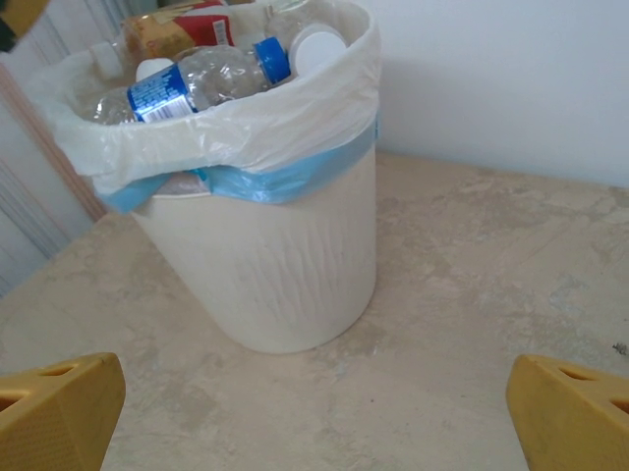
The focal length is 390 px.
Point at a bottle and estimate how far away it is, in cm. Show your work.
Position in the image: (162, 33)
Edges: (93, 57), (229, 16)
Apparent span = sqrt((229 - 93)^2 + (57 - 16)^2) = 142 px
Physical span: about 13.0 cm
Distance from the camera = focal length * physical span / apparent span = 390 * 13.0 / 142 = 35.7 cm
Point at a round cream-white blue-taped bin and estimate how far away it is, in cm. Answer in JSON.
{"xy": [271, 247], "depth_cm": 30.1}
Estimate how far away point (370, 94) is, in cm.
26.4
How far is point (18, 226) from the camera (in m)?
0.657
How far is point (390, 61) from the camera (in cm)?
59.6
